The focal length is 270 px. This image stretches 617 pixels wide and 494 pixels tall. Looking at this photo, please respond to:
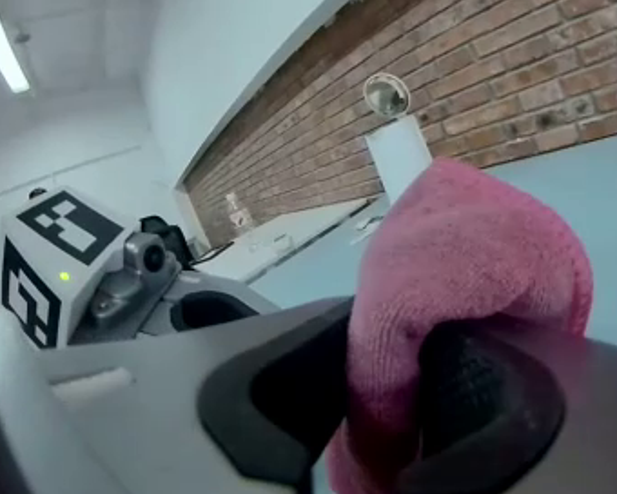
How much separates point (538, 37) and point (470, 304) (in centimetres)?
70.5

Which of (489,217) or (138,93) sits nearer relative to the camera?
(489,217)

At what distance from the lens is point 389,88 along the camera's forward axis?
0.58 m

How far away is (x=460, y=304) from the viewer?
76mm

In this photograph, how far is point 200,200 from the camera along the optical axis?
3371mm

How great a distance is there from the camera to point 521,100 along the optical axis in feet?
1.50

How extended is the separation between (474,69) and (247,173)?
5.307 ft

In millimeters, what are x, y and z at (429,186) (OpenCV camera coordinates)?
(47, -23, 99)

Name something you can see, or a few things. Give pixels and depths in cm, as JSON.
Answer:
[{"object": "pink cloth", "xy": [469, 249], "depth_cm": 7.7}]

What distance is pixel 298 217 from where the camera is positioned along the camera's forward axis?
1.33 metres

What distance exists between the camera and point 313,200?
1392 millimetres

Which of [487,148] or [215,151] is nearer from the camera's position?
[487,148]

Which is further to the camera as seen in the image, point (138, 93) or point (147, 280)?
point (138, 93)

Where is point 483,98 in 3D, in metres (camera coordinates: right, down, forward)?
(0.442, -0.366, 0.529)

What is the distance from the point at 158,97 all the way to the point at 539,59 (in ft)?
11.12

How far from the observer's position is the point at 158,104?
9.073ft

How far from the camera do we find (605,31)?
0.22m

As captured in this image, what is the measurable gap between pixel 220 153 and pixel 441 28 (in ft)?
6.48
